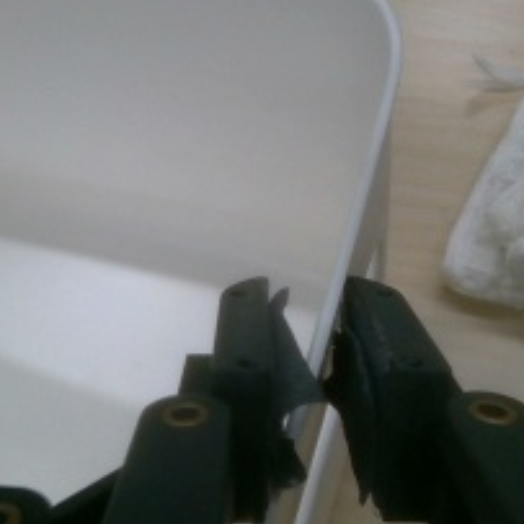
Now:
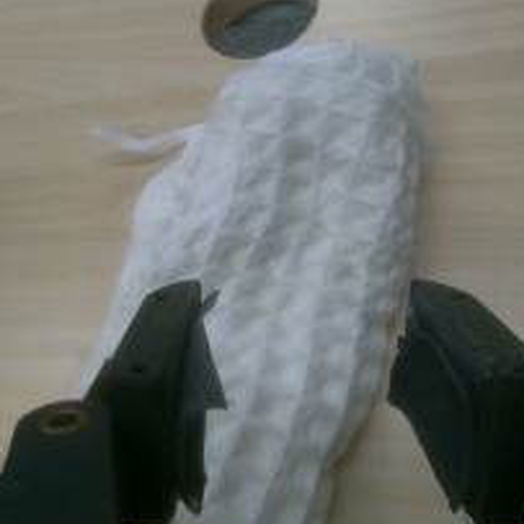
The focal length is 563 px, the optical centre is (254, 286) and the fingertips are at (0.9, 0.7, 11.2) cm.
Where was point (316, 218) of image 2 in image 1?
out of view
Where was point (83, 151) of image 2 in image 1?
[445, 74]
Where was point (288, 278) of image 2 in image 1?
out of view
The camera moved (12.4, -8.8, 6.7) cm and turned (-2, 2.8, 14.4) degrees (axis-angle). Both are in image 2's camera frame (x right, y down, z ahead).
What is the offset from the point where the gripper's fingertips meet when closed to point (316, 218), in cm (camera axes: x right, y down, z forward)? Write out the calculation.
Match in image 1: out of view, so can't triangulate
Estimated depth ≈ 16.0 cm
Right of the camera = (x - centre x) · depth / focal length = (316 - 254) · 16.0 / 563 = 1.8 cm
Down from the camera = (y - centre y) · depth / focal length = (218 - 286) · 16.0 / 563 = -1.9 cm
Offset = (right, down, depth) - fingertips = (1.8, -1.9, 16.0) - (0.9, 0.7, 11.2) = (0.9, -2.6, 4.8) cm
Is that point where the fingertips would close? no
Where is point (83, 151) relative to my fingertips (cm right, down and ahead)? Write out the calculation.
Match in image 1: (445, 74)
Lens distortion: small
With the camera's turn undone = (445, 74) rotated by (2, -2.8, -14.4) degrees = (357, 17)
Disparity in x = 357 - 83 = 274 px
Pixels from centre = 357 - 254 = 103 px
Depth = (focal length · move right - pixels from centre · move ahead) / disparity = (563 · 12.4 - 103 · 6.7) / 274 = (6981.2 - 690.1) / 274 = 6291.1 / 274 = 23.0 cm
Right of the camera = (x - centre x) · depth / focal length = (83 - 254) · 23.0 / 563 = -7.0 cm
Down from the camera = (y - centre y) · depth / focal length = (151 - 286) · 23.0 / 563 = -5.5 cm
Offset = (right, down, depth) - fingertips = (-7.0, -5.5, 23.0) - (0.9, 0.7, 11.2) = (-7.9, -6.2, 11.8) cm
Is that point where the fingertips would close? no
